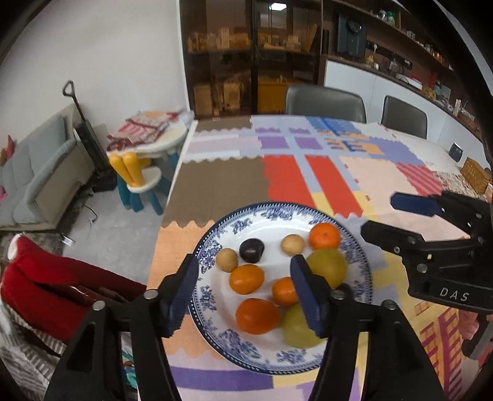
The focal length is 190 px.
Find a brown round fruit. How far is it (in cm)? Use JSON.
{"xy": [293, 244], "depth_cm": 20.9}
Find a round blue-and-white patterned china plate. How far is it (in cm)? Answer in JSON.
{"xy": [269, 221], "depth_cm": 25.3}
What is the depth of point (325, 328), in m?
0.060
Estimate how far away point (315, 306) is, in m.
0.069
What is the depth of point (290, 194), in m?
0.301
